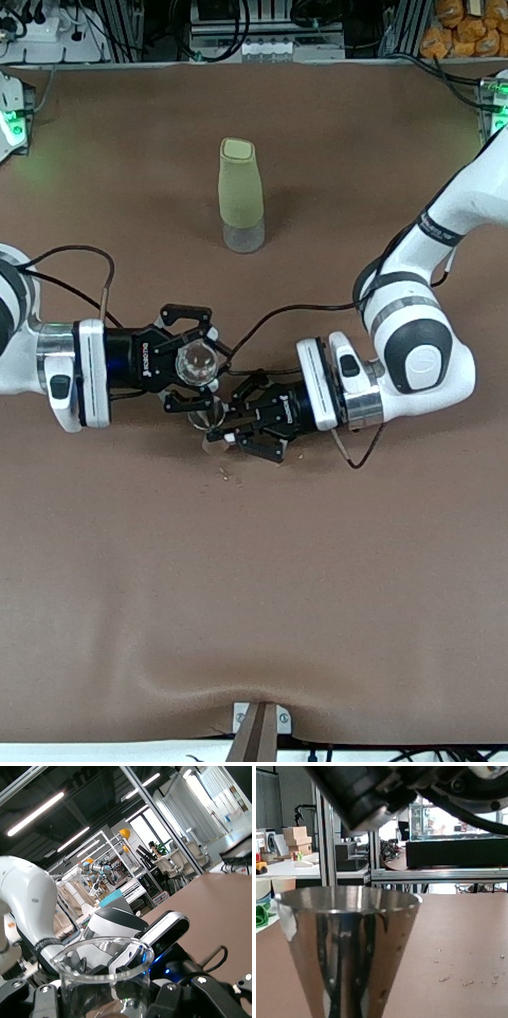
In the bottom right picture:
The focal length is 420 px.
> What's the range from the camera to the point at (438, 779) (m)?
0.246
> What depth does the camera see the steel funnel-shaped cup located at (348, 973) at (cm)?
11.9
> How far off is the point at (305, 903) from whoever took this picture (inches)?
5.5
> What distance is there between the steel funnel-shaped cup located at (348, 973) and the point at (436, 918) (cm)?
87.3
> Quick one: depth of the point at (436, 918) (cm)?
98.0
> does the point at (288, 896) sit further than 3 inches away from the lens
yes
